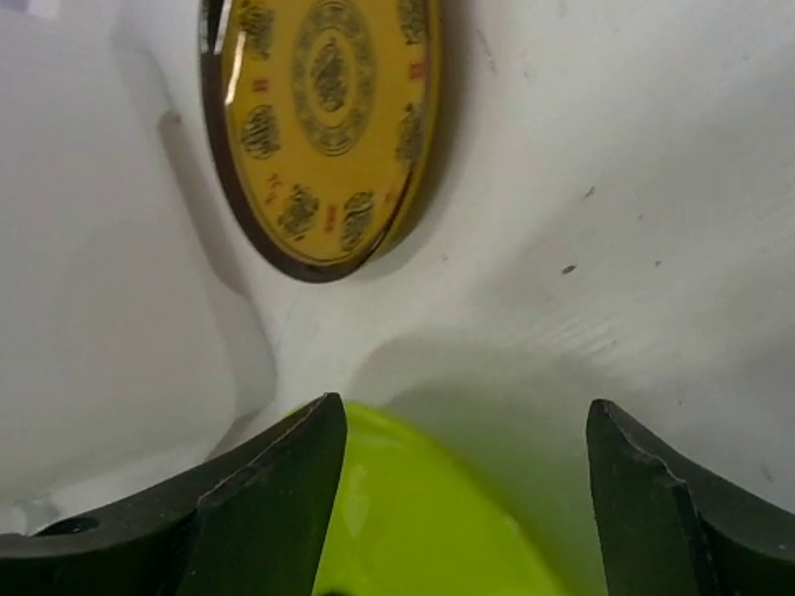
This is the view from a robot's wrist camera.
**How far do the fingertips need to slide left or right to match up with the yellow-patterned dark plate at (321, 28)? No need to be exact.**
6 cm left

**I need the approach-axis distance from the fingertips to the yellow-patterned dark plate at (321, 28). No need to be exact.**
15 cm

